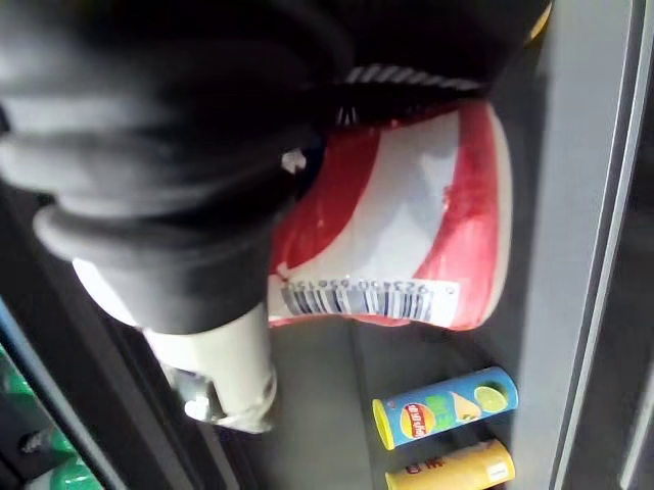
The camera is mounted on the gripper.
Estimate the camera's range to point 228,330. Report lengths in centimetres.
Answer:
7.2 cm
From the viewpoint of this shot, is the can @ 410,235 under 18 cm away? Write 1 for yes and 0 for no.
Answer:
1
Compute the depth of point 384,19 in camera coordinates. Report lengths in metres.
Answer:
0.062 m
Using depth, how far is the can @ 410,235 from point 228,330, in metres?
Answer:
0.049 m
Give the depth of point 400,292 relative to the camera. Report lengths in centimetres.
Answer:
7.9 cm
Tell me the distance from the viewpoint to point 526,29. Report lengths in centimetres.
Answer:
7.2 cm
